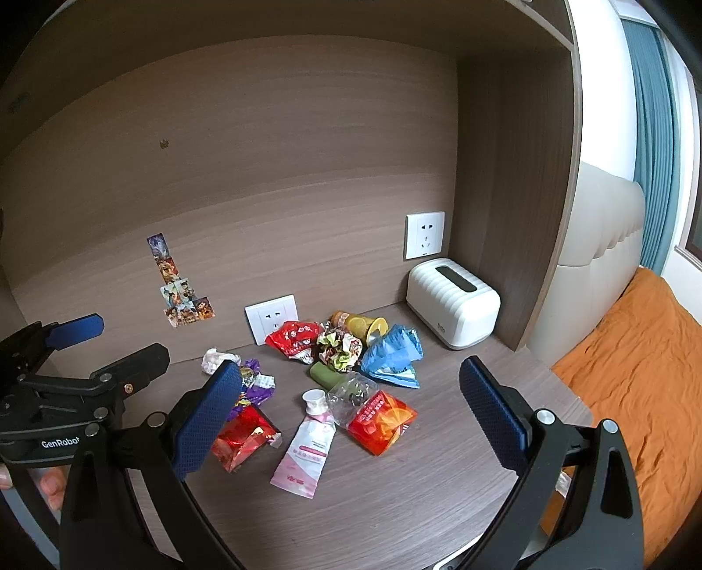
**Question:** How far off is the crumpled patterned paper at <340, 349> from whoever took this picture, in cm? Roughly is fine.
**Answer:** 37

**Question:** In terms of depth, which comes first from the camera: the wall socket at <424, 235> or the shiny red wrapper at <244, 439>?
**Answer:** shiny red wrapper

**Question:** How far do you reckon the pink tube at <303, 456> is from the yellow cup at <364, 327>, in cm? Roughly is fine.
**Answer:** 22

**Question:** Depth estimate for the red snack bag at <292, 338>, please. In cm, please. Roughly is fine.
**Answer:** 41

**Question:** Estimate how far from the lens the white ribbed box at <452, 307> is. In cm, please. Roughly is fine.
**Answer:** 41

**Question:** What is the true 3D distance from the orange-red packet at <380, 421> to the crumpled patterned paper at <340, 349>, in cm? Roughly is fine.
**Answer:** 12

**Question:** How far back from the lens is the yellow cup at <364, 327>, in cm? Roughly is fine.
**Answer:** 43

